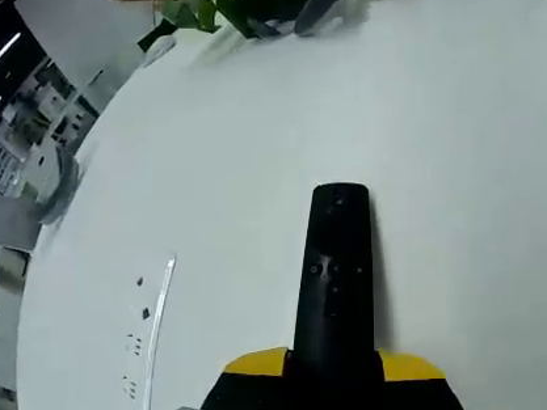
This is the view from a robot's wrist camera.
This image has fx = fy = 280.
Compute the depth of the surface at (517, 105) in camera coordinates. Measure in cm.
16.3 cm
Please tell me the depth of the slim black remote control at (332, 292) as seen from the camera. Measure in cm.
12.1 cm
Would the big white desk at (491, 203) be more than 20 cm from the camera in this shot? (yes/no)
no
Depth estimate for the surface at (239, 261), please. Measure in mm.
206 mm
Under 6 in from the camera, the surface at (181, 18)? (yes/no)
no
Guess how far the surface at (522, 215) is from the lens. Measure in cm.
12.6 cm
